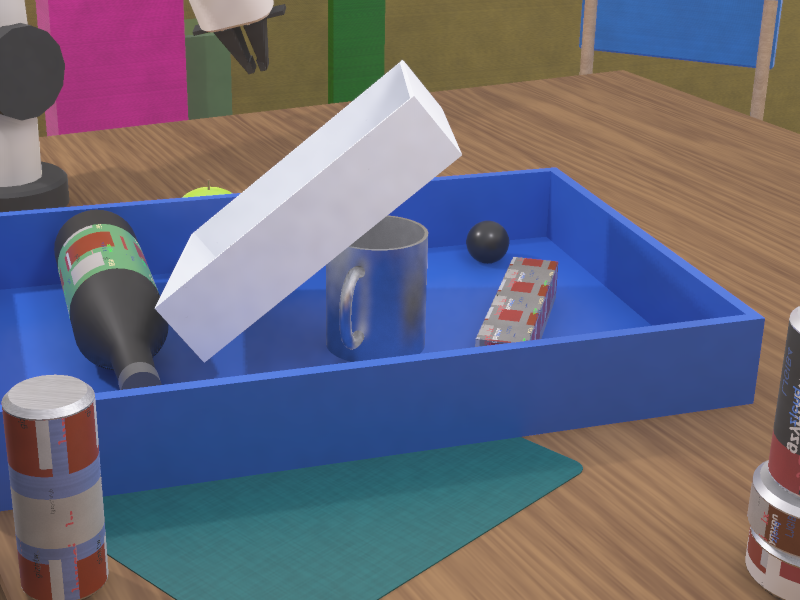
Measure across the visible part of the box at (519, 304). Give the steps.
Real span ≈ 4.9 cm
Edge pixels: (496, 294), (547, 318)
Span in the image = √((547 − 496)² + (318 − 294)²) = 56 px
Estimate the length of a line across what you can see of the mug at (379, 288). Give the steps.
Real span ≈ 8.3 cm
Edge pixels: (326, 288), (426, 288)
Span in the image = 426 − 326 = 100 px
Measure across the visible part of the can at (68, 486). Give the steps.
Real span ≈ 5.2 cm
Edge pixels: (11, 491), (101, 484)
Span in the image = √((101 − 11)² + (491 − 484)²) = 90 px
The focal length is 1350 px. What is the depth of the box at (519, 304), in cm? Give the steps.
Depth = focal length × real span / span in the image = 1350 × 4.9 / 56 = 118.1 cm
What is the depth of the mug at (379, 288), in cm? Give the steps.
Depth = focal length × real span / span in the image = 1350 × 8.3 / 100 = 112.1 cm
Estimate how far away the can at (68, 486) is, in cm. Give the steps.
Depth = focal length × real span / span in the image = 1350 × 5.2 / 90 = 78.0 cm
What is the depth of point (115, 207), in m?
1.264
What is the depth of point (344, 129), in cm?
122.3
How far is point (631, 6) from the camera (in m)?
2.909
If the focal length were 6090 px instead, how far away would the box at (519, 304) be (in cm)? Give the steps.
Depth = focal length × real span / span in the image = 6090 × 4.9 / 56 = 532.9 cm
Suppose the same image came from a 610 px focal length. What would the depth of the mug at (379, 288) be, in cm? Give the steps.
Depth = focal length × real span / span in the image = 610 × 8.3 / 100 = 50.6 cm
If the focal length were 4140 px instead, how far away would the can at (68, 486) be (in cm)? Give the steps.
Depth = focal length × real span / span in the image = 4140 × 5.2 / 90 = 239.2 cm
